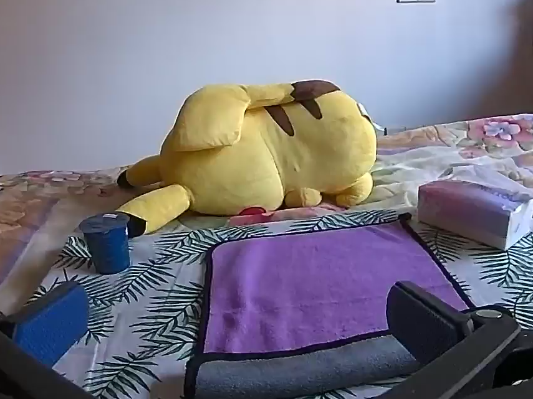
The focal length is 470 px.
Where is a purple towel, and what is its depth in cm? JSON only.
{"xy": [318, 282], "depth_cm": 51.9}
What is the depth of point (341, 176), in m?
0.800
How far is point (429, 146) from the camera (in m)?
1.033
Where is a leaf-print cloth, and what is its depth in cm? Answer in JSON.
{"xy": [149, 301], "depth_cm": 52.0}
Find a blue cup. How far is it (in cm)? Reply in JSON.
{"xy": [107, 243], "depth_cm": 57.6}
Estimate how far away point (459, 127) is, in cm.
108.6
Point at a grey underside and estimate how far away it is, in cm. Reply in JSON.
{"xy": [299, 376], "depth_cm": 36.0}
